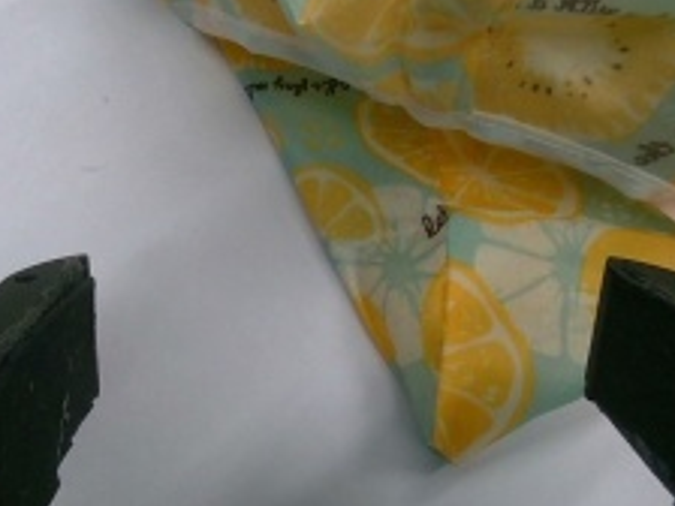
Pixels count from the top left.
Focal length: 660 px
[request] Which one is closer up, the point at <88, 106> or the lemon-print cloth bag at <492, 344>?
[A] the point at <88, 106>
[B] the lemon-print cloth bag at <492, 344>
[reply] [B]
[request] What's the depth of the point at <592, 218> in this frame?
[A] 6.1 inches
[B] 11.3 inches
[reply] [A]
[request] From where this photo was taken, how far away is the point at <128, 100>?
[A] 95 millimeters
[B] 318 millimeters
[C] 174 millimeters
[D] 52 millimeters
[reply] [C]
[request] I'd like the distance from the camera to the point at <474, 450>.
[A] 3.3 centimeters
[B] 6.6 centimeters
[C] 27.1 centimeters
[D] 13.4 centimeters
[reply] [D]
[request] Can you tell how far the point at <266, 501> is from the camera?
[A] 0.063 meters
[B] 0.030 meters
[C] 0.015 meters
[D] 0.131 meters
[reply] [D]
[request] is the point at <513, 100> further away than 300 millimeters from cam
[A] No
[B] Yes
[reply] [A]
